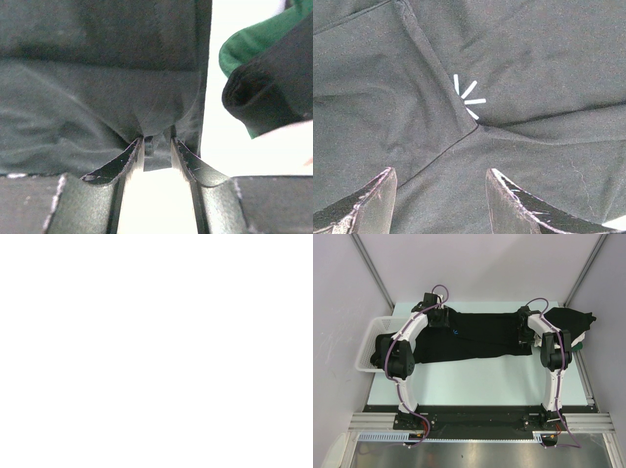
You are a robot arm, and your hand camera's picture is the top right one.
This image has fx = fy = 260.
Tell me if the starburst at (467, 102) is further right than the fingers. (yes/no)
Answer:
Yes.
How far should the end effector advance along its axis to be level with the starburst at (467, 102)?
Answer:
109 mm.
